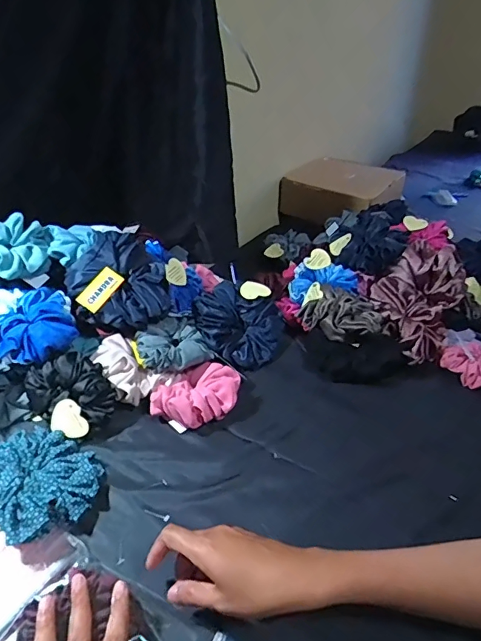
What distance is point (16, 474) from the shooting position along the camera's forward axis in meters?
0.48

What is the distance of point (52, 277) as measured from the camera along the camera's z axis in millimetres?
629

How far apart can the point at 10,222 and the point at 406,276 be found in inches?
22.98

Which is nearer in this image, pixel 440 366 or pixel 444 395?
pixel 444 395

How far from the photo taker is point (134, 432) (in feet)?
1.89

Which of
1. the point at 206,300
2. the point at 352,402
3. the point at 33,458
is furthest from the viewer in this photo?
the point at 206,300

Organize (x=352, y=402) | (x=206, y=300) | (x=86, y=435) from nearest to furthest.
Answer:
(x=86, y=435) → (x=352, y=402) → (x=206, y=300)

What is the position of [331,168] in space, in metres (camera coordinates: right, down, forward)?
(0.242, -0.406, 1.248)

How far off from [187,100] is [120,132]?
12.7 cm

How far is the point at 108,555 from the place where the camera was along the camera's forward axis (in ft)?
1.49

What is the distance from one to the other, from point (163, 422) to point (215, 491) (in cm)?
12.0

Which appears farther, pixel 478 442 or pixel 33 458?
pixel 478 442

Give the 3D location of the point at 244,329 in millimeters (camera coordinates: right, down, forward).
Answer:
(6, 14, 694)

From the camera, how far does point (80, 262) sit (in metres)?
0.61

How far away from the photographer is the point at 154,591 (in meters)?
0.42

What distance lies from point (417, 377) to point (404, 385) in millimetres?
31

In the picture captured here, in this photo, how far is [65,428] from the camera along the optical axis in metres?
0.55

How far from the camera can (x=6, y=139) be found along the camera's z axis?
75.7 centimetres

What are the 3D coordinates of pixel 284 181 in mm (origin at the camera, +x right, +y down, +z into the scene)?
(119, -377, 1265)

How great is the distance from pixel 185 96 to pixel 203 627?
2.369 feet

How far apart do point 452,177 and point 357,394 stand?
4.434 feet

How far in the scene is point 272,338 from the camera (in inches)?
27.11
